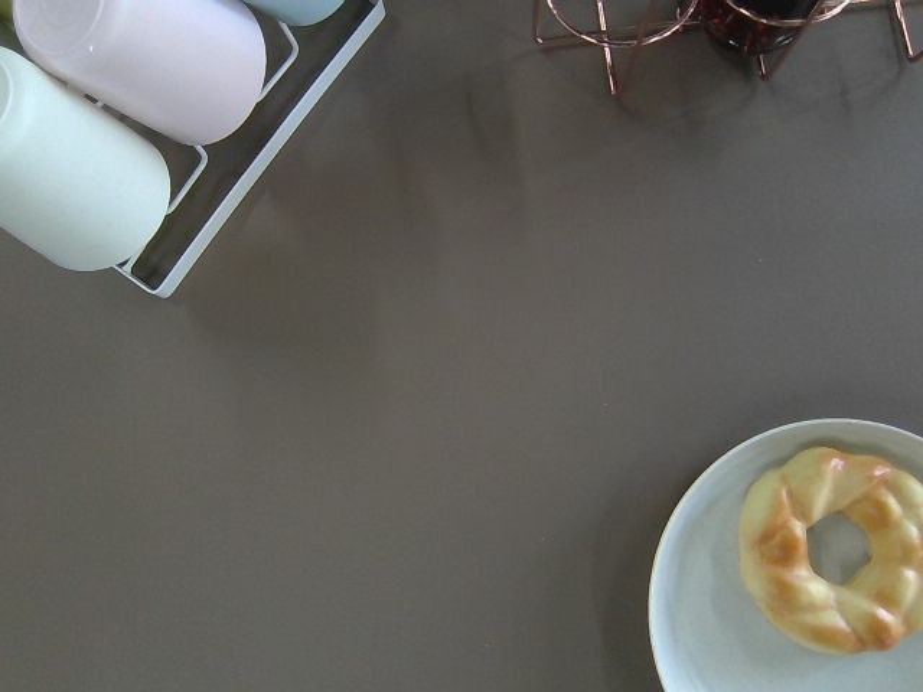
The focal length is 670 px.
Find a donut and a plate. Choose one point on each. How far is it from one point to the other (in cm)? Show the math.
Donut: at (867, 613), depth ≈ 33.5 cm
Plate: at (713, 640), depth ≈ 36.1 cm
Gap in the image plane ≈ 7.2 cm
Depth gap = 36.1 - 33.5 = 2.6 cm
Distance = √(gap in the image plane² + depth gap²) = √(7.2² + 2.6²) = 7.7 cm
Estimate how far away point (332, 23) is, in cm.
41.5
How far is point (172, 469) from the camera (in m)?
0.388
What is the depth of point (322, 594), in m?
0.375
